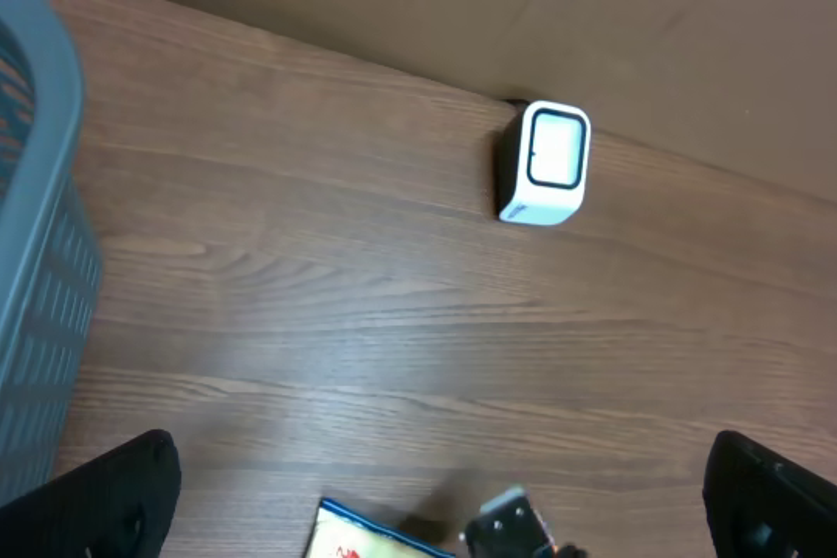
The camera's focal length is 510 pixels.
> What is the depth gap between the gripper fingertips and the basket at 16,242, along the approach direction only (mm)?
Something like 116 millimeters.
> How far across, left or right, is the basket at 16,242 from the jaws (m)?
Just about 0.168 meters left.
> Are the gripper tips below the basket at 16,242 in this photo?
Yes.
